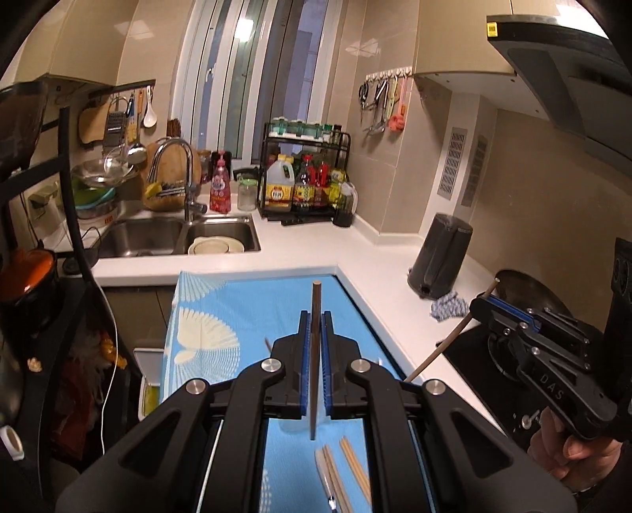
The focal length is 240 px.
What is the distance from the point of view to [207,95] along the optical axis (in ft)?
3.000

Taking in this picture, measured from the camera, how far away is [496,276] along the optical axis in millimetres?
515

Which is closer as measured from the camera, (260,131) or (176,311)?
(176,311)

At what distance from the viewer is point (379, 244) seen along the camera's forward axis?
0.962 meters

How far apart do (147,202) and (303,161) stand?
0.755 m

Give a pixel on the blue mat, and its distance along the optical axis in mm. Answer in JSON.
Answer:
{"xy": [252, 300], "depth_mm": 630}

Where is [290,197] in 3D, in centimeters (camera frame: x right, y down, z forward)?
(-11.2, -26.3, 103.9)

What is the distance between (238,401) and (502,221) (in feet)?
3.367

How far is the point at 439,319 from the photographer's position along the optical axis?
0.597m

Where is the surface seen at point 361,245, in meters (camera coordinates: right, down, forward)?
(0.178, -0.048, 0.950)

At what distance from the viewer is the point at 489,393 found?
37.6cm

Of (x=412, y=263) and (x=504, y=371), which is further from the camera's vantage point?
(x=412, y=263)

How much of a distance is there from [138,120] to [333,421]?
1302 millimetres

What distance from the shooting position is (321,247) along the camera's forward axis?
2.897 ft

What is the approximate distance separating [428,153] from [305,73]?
2.481 ft

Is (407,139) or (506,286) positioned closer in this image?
(506,286)

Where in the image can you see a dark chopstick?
[315, 355]

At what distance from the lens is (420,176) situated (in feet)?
2.827

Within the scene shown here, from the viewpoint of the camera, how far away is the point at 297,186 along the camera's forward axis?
103.7 centimetres
